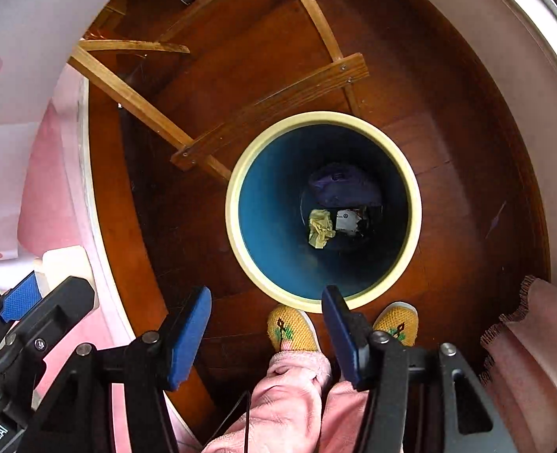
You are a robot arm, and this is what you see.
Camera-to-dark reddish-brown wooden floor near (450, 142) range, in millimetres? Answer in JSON. -> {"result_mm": 396}
Estimate the camera's range to pixel (379, 296). In millimetres, please. Answer in JSON. -> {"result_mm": 496}
Would you say the crumpled yellow paper wrapper near (320, 229) lies more than 1000 millimetres from where the camera is? Answer in JSON. -> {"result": false}
closer to camera: pixel (207, 369) or pixel (119, 336)? Answer in JSON. -> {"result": "pixel (119, 336)"}
Which of the two, pixel (190, 164) or pixel (315, 320), is further from the camera? Answer in JSON. -> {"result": "pixel (315, 320)"}
Pixel (123, 335) and pixel (445, 262): which is further from the camera? Answer in JSON. -> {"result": "pixel (445, 262)"}
